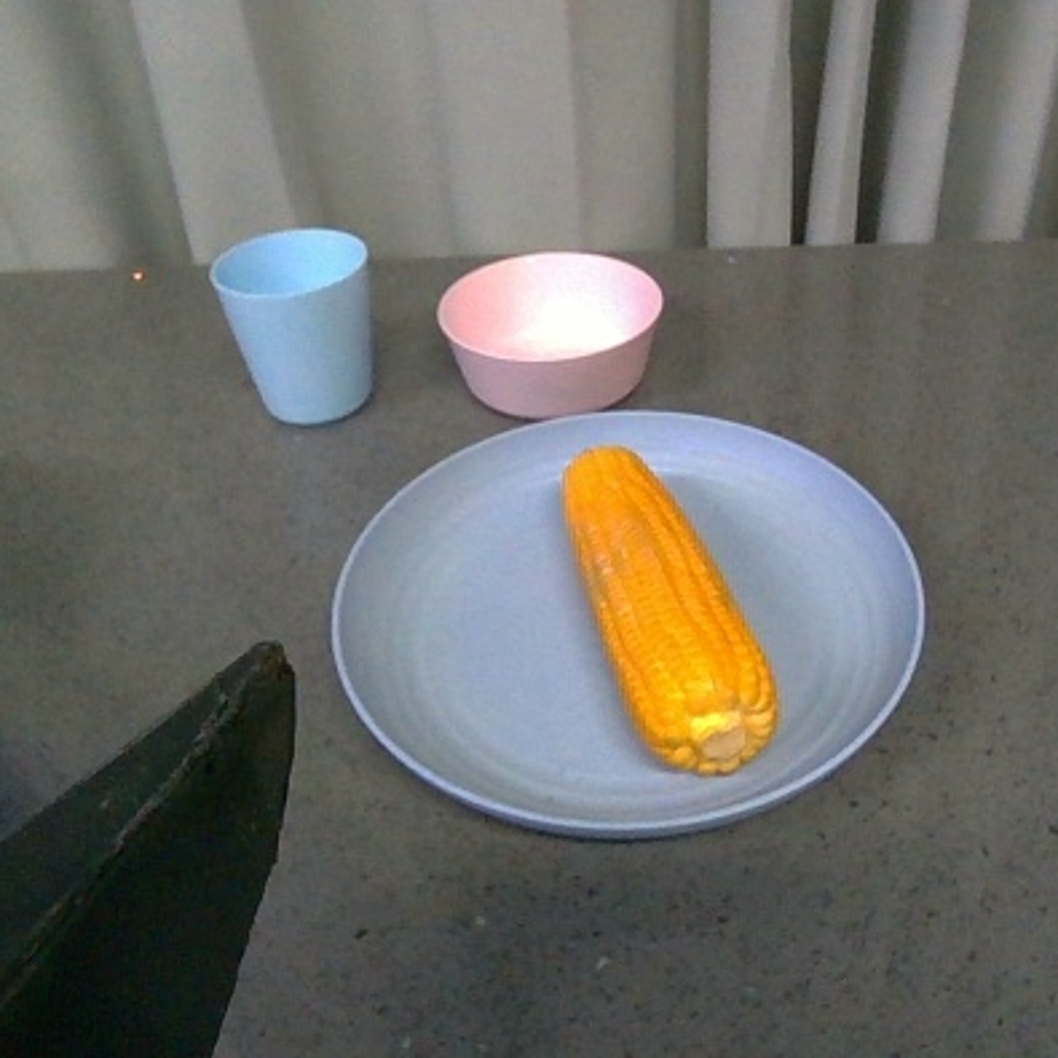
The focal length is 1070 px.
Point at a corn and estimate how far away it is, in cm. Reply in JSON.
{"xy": [687, 657], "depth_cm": 35.1}
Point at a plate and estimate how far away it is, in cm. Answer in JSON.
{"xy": [467, 644], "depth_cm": 41.5}
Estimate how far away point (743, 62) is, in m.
0.65
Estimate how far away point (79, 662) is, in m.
0.42
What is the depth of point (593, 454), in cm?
45.8
